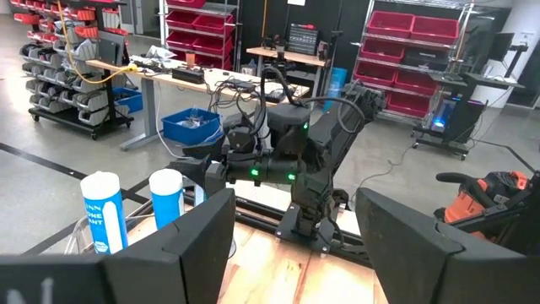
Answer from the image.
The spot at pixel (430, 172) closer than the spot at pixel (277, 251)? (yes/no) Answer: No.
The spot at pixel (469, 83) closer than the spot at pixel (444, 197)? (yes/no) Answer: No.
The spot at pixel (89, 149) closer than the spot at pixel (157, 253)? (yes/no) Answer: No.
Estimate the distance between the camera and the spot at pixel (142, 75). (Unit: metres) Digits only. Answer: 2.15
